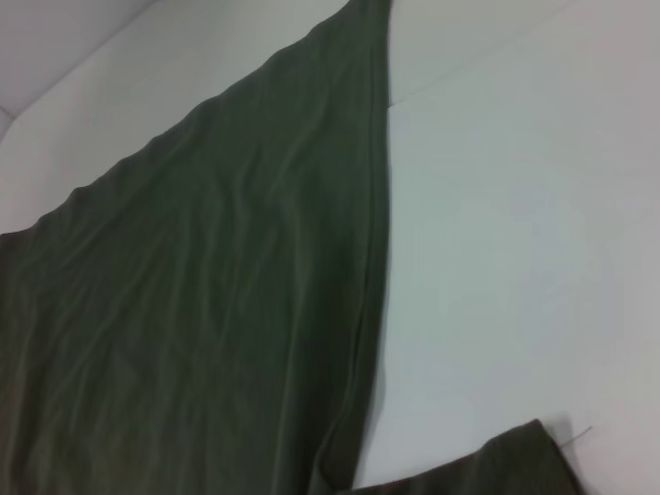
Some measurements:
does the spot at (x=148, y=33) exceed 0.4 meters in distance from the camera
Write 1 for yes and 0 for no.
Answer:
1
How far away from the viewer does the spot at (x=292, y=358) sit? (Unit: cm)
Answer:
32 centimeters.
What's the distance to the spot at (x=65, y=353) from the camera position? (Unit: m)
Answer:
0.50 meters.
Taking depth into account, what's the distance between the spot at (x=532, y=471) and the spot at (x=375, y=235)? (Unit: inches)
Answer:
6 inches.
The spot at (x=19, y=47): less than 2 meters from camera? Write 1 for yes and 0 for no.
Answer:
1
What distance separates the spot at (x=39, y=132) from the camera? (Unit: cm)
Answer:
103 centimeters.
